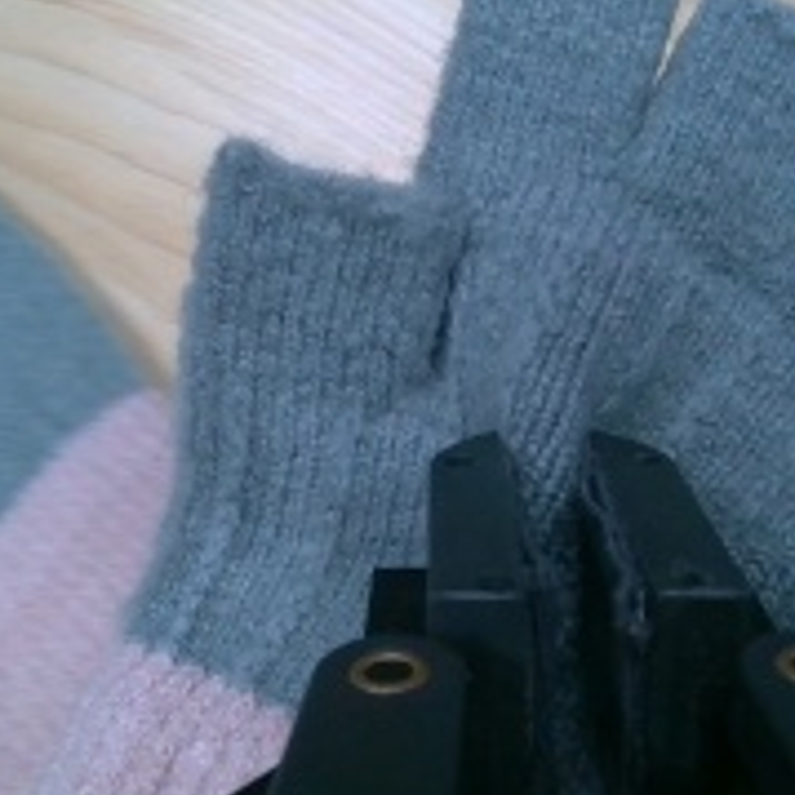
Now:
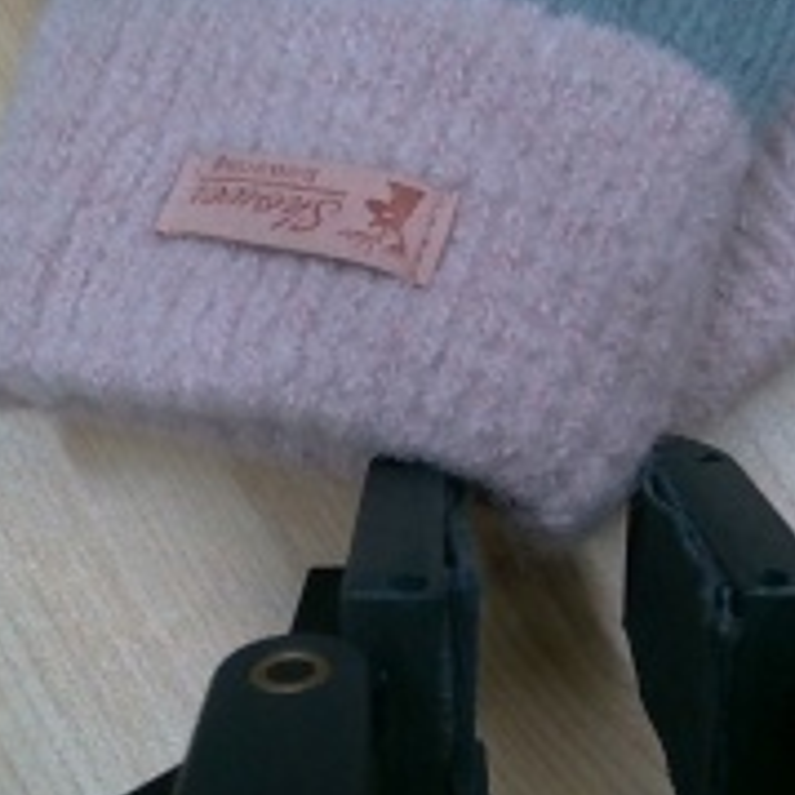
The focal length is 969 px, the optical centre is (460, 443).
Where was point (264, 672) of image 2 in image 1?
on the gripper
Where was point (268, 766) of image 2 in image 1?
on the gripper
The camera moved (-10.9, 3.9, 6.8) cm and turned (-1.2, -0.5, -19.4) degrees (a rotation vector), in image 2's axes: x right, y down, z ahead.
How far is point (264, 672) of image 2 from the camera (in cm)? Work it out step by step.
Same point in image 1: it moves with the camera, so can't triangulate
Depth by eye ≈ 6.8 cm
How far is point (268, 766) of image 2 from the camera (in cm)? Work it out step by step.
Same point in image 1: it moves with the camera, so can't triangulate
Depth by eye ≈ 5.9 cm
